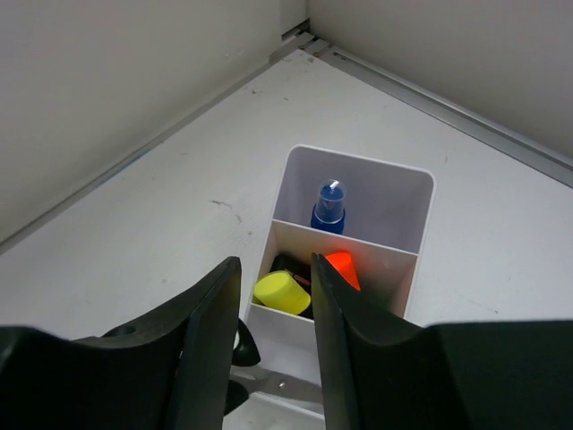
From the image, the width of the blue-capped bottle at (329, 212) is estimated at 0.018 metres.
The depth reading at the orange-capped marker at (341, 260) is 0.227 metres.
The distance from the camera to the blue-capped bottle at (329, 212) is 0.223 metres.
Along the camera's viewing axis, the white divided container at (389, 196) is 0.236 metres out.
